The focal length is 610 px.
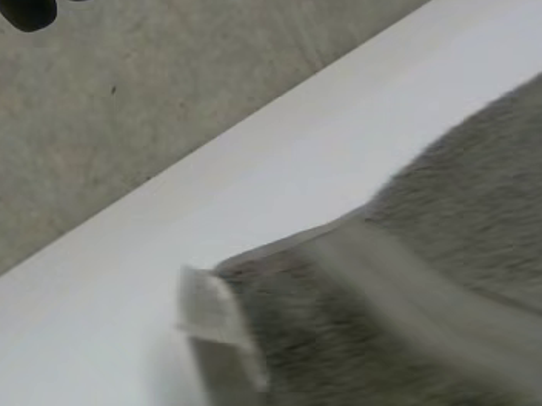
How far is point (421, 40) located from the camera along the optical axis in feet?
1.947

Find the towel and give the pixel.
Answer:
[467, 369]

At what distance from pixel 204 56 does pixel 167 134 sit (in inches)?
3.64

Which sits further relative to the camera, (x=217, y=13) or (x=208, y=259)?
(x=217, y=13)

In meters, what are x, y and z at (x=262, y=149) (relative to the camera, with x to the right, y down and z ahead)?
(-0.008, -0.049, 0.548)

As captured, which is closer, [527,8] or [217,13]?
[527,8]

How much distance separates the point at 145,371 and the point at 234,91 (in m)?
0.387

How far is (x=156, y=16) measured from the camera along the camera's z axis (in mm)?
611

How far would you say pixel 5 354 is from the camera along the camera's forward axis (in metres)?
0.449

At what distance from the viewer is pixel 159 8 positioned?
24.00 inches

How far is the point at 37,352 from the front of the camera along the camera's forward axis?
0.422 meters

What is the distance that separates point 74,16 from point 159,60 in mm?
93

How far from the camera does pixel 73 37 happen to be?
590mm

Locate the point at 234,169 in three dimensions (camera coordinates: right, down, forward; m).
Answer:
(-0.032, -0.030, 0.541)

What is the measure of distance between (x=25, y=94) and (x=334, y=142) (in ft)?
1.046

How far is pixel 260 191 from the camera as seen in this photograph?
18.49 inches

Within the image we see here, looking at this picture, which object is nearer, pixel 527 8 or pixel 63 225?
pixel 527 8

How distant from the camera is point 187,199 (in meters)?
0.537
